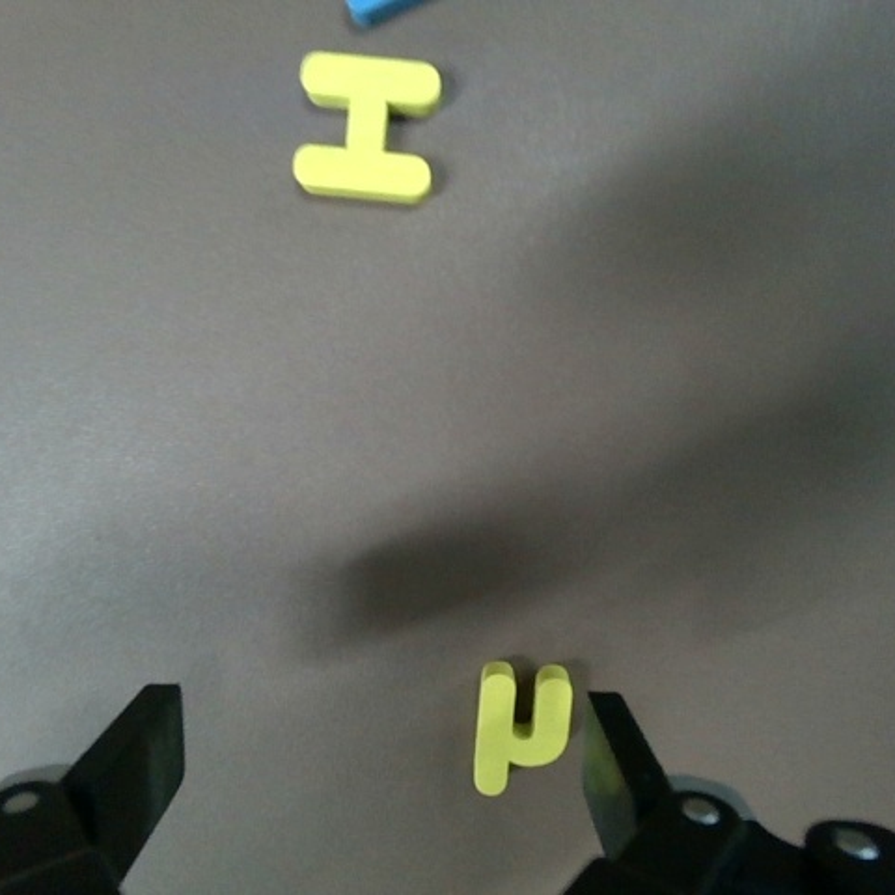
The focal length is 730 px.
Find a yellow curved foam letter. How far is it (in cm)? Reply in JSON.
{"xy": [508, 744], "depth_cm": 18.4}
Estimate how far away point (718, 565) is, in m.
0.183
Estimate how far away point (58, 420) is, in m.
0.184
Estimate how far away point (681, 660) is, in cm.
18.7
